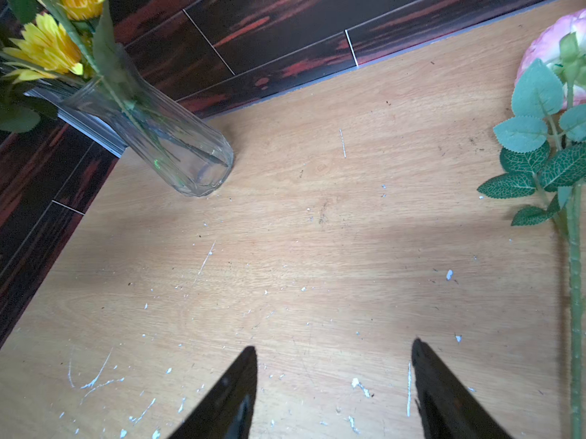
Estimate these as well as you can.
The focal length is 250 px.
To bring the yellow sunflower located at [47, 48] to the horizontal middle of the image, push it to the right.
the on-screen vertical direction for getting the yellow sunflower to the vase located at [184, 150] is down
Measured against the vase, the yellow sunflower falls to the left in the image.
